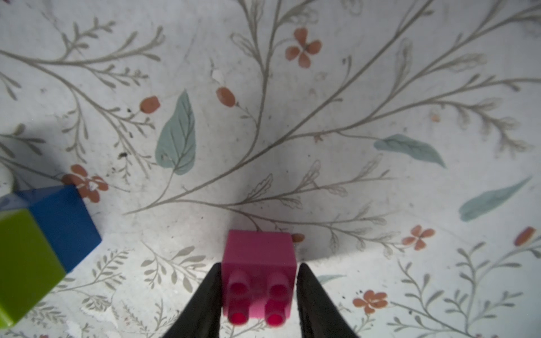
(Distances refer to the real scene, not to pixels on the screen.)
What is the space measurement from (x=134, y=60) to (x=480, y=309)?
22.1cm

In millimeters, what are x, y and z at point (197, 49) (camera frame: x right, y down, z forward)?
(-24, -40, 70)

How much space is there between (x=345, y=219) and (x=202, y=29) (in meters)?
0.098

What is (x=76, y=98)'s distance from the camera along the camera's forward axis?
76 millimetres

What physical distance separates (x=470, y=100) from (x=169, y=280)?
6.47 inches

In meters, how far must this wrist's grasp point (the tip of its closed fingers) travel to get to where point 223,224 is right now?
0.031

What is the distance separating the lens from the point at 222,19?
67 mm

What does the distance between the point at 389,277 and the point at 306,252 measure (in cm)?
5.2

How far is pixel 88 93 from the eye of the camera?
2.95 inches

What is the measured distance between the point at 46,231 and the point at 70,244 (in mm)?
12

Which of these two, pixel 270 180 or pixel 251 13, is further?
pixel 270 180

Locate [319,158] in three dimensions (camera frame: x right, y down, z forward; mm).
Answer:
(25, -3, 84)

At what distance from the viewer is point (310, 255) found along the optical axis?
4.01 inches

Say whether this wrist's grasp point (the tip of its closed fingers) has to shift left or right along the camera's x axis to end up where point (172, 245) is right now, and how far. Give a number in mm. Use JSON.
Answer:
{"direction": "left", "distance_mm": 48}

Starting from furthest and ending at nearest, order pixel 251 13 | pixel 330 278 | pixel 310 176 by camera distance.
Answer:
pixel 330 278 → pixel 310 176 → pixel 251 13

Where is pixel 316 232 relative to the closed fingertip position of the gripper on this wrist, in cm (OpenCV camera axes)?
(2.7, -1.9, 0.2)

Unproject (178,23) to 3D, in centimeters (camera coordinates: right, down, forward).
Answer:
(-3.0, -4.7, 6.8)

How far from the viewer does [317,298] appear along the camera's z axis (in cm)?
6.9

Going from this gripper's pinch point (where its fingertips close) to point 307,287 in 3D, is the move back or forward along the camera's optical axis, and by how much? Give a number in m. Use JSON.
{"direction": "back", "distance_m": 0.018}

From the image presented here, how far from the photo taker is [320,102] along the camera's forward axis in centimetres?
7.6

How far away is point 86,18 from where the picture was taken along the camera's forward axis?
0.067 metres

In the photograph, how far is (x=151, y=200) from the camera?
3.57 inches

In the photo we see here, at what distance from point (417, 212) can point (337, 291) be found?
0.060 m

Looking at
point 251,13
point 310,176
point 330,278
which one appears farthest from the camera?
point 330,278

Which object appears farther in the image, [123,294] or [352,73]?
[123,294]

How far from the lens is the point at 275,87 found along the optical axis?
74 millimetres

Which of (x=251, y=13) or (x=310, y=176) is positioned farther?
(x=310, y=176)
